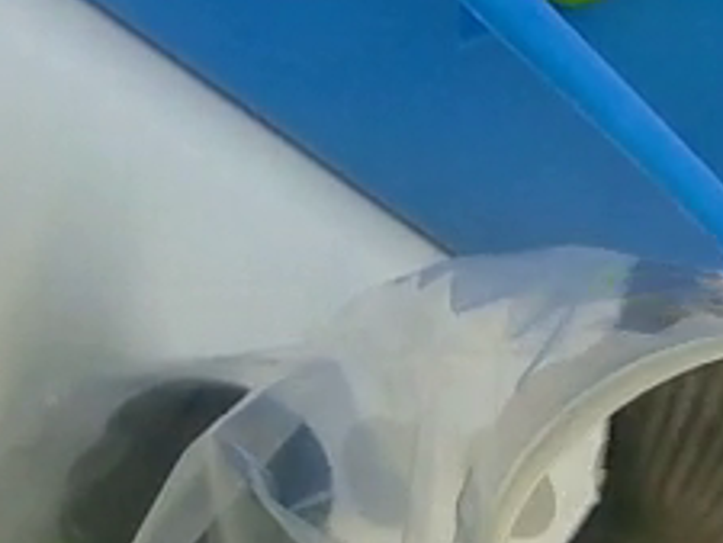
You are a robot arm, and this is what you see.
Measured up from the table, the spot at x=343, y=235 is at 0cm.
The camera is 28cm above the table.
